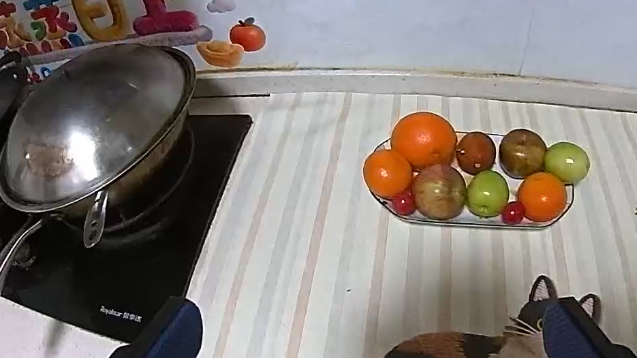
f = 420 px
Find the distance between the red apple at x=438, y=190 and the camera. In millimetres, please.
476 millimetres
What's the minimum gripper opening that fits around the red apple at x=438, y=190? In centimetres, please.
6.4 centimetres
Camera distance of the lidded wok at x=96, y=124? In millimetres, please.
411 millimetres
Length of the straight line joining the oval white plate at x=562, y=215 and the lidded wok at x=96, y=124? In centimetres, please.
59.5 centimetres
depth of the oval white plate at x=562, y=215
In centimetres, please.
51.2 centimetres
